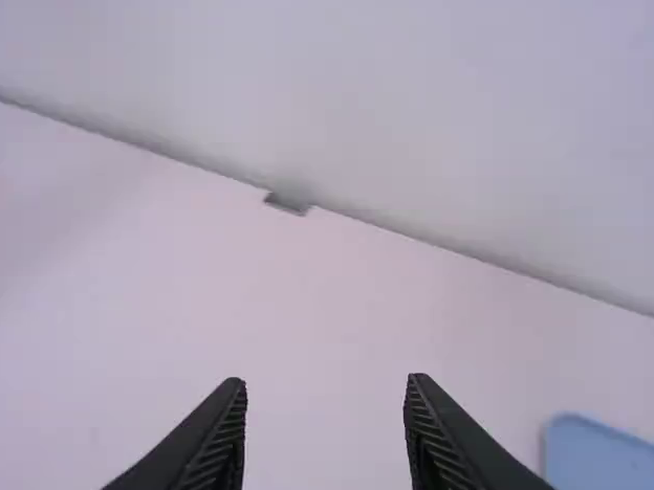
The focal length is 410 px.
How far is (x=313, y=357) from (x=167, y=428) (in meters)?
0.15

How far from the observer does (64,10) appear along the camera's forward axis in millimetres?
575

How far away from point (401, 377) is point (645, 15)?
398 mm

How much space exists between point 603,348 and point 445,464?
52.3cm

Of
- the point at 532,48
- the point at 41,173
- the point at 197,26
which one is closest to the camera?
the point at 532,48

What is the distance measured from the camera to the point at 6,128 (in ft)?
2.12

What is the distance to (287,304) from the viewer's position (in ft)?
1.55

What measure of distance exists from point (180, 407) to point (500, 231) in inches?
17.15

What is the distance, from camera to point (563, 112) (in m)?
0.43

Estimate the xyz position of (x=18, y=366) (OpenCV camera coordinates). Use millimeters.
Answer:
(-292, 116, 384)

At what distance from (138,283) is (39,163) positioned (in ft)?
0.96

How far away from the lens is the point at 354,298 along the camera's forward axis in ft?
1.60

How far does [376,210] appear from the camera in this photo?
596 mm

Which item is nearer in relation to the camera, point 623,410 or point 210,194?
point 623,410

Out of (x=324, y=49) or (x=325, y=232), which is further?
(x=325, y=232)

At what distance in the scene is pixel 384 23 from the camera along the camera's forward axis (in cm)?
43.9

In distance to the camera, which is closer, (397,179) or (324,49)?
(324,49)

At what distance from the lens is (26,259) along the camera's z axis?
47.3cm

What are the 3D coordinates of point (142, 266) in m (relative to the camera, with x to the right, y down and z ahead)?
(-0.220, 0.026, 0.486)

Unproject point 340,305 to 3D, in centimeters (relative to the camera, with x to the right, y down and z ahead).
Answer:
(1.5, 7.0, 48.0)

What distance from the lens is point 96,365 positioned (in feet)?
1.29

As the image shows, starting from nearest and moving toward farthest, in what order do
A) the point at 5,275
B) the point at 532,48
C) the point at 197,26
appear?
the point at 532,48 → the point at 5,275 → the point at 197,26

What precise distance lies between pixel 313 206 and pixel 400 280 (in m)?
0.17
